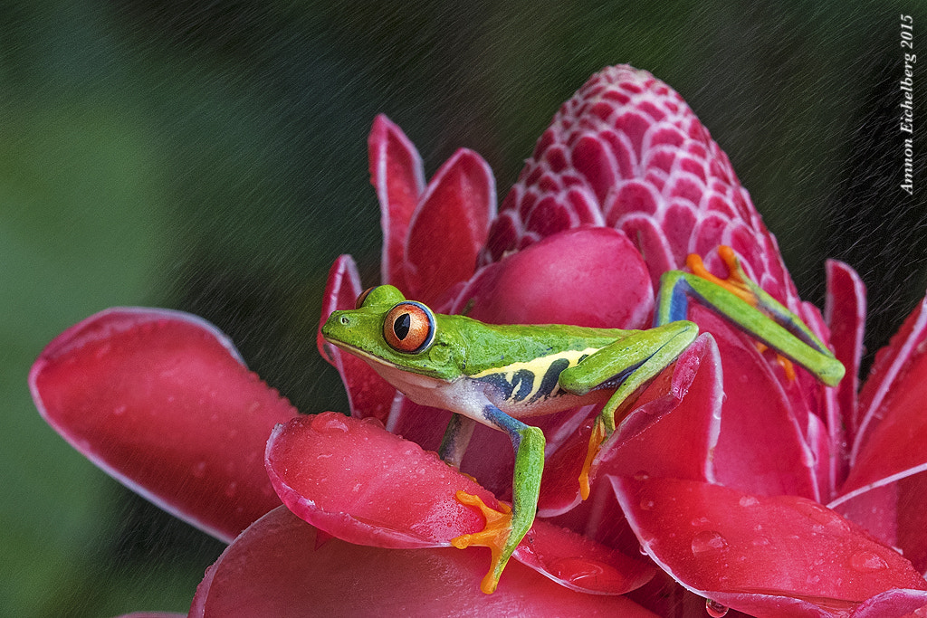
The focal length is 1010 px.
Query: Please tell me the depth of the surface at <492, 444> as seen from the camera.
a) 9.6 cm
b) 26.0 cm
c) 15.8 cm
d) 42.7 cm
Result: c
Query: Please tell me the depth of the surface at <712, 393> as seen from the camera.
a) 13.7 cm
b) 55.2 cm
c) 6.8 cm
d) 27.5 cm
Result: a
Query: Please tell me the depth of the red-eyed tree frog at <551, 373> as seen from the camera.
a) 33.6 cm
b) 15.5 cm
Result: b
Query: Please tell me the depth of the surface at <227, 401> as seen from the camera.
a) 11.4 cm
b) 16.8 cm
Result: b
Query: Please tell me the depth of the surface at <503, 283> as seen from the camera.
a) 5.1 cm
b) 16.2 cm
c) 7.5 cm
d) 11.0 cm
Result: b
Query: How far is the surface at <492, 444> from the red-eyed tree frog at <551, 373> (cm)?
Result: 1.5 cm.
